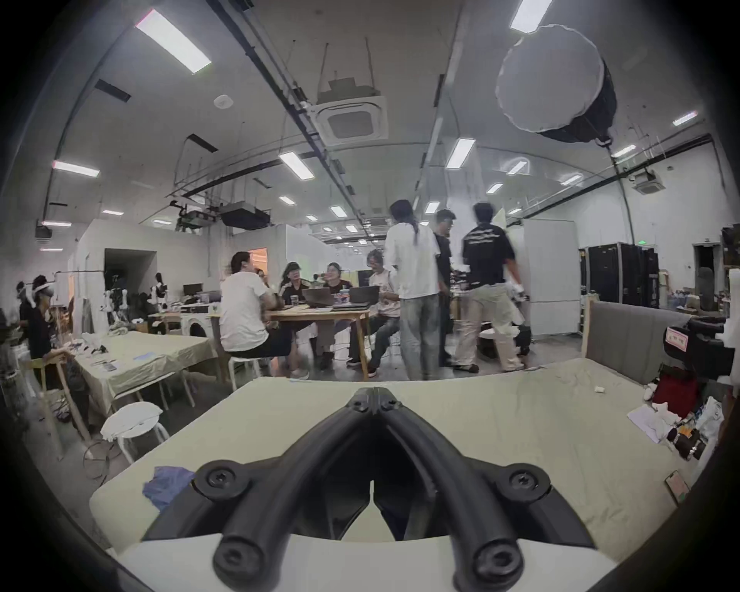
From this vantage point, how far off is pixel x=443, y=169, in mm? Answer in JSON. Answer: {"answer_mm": 5825}
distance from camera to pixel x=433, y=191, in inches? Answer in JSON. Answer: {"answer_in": 259.0}
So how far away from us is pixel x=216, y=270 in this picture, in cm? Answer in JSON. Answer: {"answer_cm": 607.0}
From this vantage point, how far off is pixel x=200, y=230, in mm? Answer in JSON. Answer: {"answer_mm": 5921}
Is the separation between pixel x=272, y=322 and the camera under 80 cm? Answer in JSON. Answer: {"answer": false}
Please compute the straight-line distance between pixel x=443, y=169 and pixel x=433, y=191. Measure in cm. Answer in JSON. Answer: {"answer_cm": 88.4}
